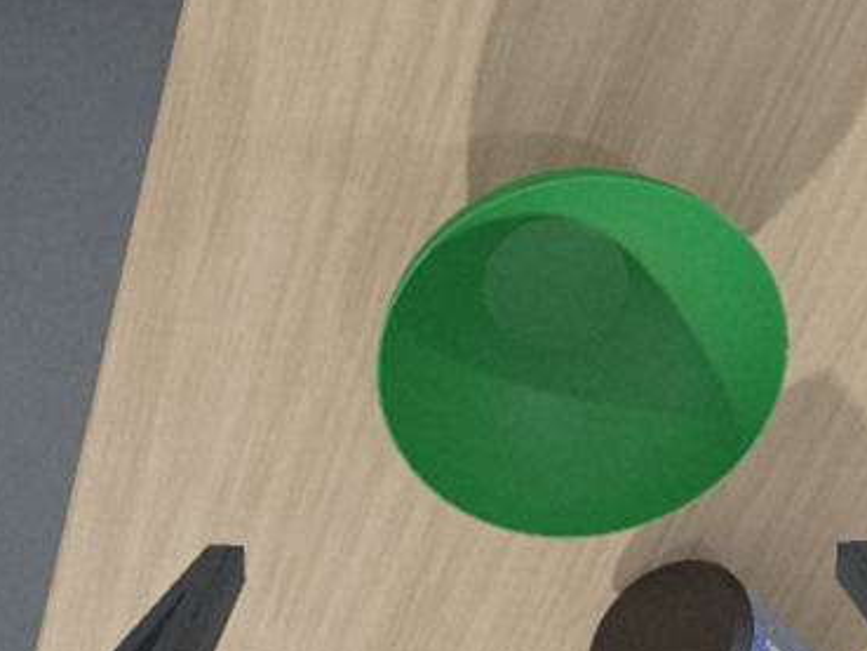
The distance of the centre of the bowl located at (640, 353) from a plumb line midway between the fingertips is 0.06 meters.
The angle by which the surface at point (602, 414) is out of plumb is 37 degrees.
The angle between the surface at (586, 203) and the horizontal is 47 degrees.
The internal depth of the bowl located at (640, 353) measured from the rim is 0.06 meters.
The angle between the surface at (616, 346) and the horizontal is 45 degrees.
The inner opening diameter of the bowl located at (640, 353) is 0.12 meters.
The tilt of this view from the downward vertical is 28 degrees.
